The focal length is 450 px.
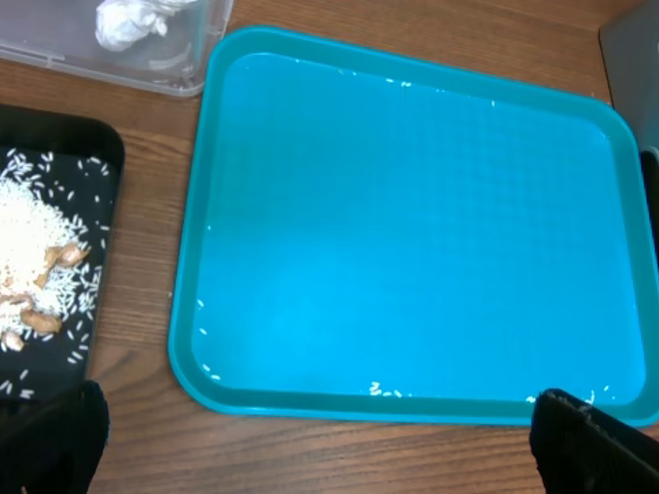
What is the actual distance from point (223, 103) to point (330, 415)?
0.248 meters

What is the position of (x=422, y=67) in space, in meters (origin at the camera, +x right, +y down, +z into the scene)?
(0.083, -0.161, 0.401)

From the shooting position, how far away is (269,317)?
319 mm

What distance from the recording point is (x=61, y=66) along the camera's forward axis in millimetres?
323

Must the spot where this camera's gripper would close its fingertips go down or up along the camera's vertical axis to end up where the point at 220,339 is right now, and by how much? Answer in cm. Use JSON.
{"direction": "down", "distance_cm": 3.0}

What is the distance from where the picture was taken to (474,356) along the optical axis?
1.157 feet

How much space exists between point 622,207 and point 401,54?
10.18 inches

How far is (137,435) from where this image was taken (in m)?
0.280

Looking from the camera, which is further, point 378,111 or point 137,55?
point 378,111

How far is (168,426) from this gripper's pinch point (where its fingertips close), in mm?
232

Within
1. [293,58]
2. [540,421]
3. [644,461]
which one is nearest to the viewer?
[644,461]

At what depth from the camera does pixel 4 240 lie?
278 millimetres

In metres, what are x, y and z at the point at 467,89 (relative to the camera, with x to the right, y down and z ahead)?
(0.128, -0.147, 0.418)

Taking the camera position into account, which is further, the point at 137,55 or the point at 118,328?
the point at 137,55

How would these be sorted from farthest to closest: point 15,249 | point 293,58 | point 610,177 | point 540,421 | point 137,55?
point 610,177 > point 293,58 > point 137,55 > point 15,249 > point 540,421

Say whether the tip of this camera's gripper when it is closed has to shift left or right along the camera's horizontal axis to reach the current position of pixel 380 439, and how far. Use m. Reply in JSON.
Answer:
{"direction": "right", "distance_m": 0.039}

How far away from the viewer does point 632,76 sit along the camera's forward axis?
0.457 metres

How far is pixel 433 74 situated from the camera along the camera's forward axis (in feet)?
1.332

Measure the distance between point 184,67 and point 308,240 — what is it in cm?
16.5

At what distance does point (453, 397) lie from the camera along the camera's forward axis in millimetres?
340

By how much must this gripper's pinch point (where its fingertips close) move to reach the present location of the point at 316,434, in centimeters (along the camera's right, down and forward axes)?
(-0.6, 9.6, 21.3)

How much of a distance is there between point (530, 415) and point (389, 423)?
11.3 centimetres

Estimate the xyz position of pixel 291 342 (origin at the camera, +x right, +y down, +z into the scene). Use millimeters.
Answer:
(-27, 68, 319)

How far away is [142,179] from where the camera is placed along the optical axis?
32.3 centimetres

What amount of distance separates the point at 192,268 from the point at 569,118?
0.388m

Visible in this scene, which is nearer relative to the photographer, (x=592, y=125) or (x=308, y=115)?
(x=308, y=115)

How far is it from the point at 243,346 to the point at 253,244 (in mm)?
74
